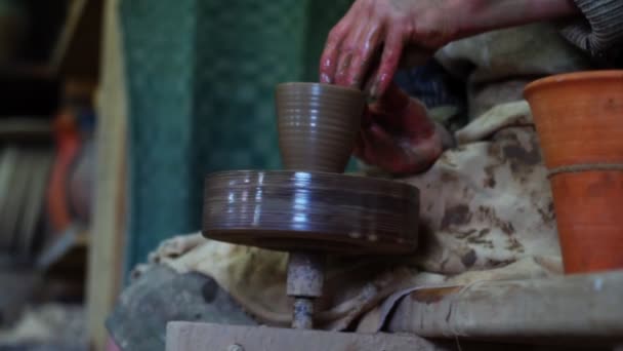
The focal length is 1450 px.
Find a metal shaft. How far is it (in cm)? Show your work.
Location: (304, 286)
Edge pixels: (301, 328), (306, 252)
Size in the image = √((306 − 301)² + (328 − 252)²) = 76 px
Actual size ≈ 8.9 cm
Depth = focal length × actual size ÷ size in the image = 1450 × 8.9 ÷ 76 = 169.8 cm
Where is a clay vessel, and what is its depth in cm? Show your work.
Location: (317, 125)
Edge pixels: (312, 170), (322, 84)
Size in the image = √((322 − 312)² + (170 − 84)²) = 87 px
Actual size ≈ 10.2 cm
Depth = focal length × actual size ÷ size in the image = 1450 × 10.2 ÷ 87 = 170.0 cm
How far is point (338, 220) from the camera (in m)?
1.604
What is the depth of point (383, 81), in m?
1.730
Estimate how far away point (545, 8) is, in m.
1.732
